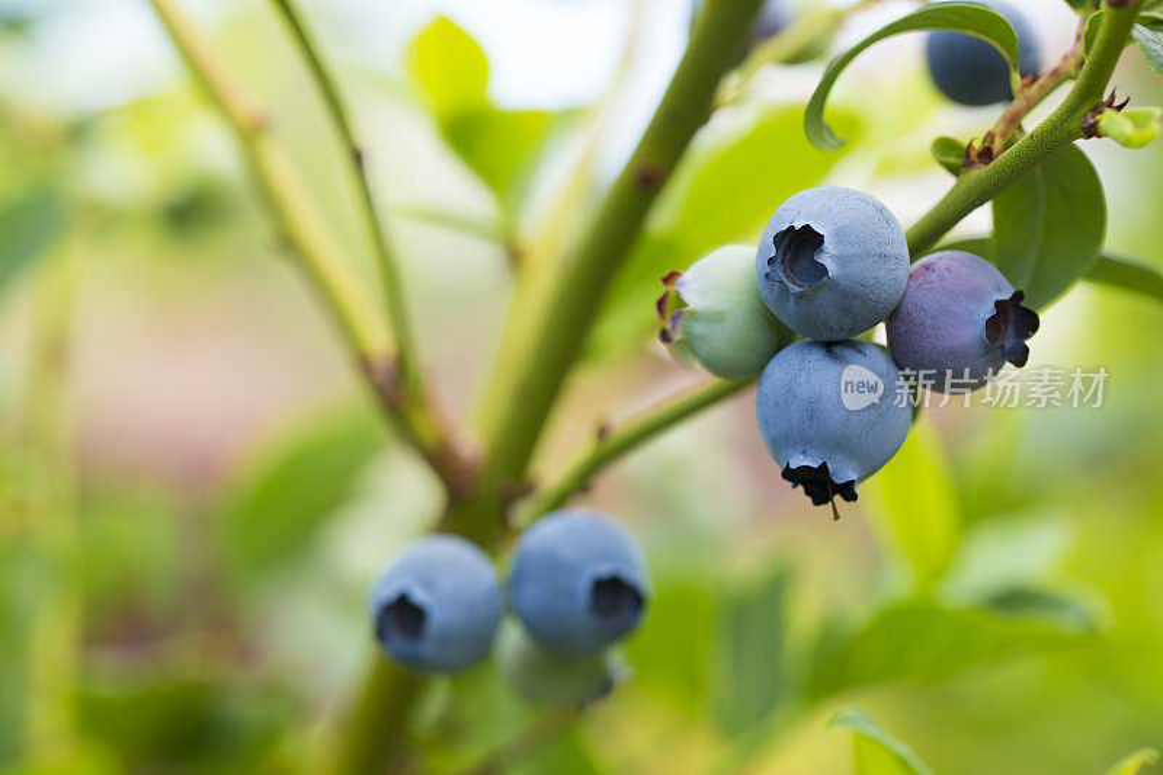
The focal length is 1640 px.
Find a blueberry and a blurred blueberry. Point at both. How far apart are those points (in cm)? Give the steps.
Blueberry: pixel (832, 415), depth ≈ 14.7 cm
Blurred blueberry: pixel (577, 582), depth ≈ 18.0 cm
Difference across the image ≈ 3.0 cm
Depth difference = 18.0 - 14.7 = 3.3 cm
Distance = sqrt(difference across the image^2 + depth difference^2) = sqrt(3.0^2 + 3.3^2) = 4.5 cm
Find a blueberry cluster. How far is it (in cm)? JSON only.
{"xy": [833, 306], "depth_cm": 14.7}
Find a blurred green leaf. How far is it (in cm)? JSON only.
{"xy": [928, 646], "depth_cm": 21.9}
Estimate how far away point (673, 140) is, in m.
0.188
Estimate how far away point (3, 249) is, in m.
0.255
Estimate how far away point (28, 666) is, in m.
0.283
